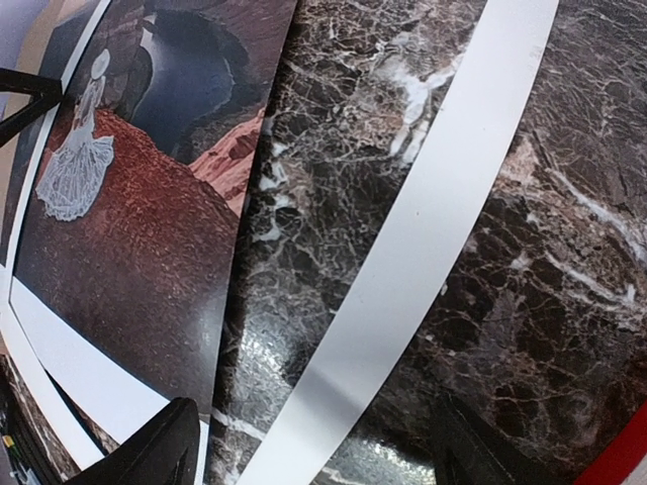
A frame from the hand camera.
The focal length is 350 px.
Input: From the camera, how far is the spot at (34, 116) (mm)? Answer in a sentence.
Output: From the lens, the spot at (34, 116) is about 167 millimeters away.
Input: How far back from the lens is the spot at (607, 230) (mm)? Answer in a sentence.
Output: The spot at (607, 230) sits 78 millimeters from the camera.
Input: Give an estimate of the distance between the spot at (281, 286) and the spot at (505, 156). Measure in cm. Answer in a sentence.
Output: The 3D distance between the spot at (281, 286) and the spot at (505, 156) comes to 8.6 centimeters.
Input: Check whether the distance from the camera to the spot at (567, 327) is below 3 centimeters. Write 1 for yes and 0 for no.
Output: 0
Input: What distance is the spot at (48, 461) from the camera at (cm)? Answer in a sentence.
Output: The spot at (48, 461) has a depth from the camera of 21.0 centimeters.
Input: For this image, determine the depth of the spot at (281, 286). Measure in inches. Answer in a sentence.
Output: Measured from the camera, the spot at (281, 286) is 4.7 inches away.
